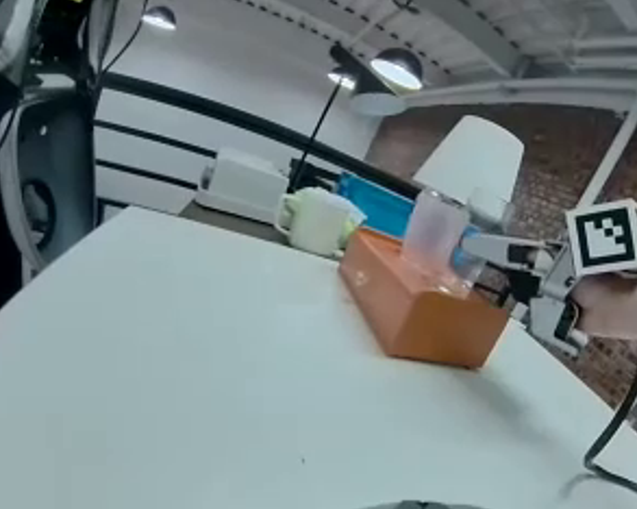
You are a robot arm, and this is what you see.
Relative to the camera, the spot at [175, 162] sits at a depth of 172 inches.
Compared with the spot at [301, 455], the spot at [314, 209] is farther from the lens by 17 inches.
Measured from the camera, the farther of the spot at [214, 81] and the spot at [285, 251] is the spot at [214, 81].
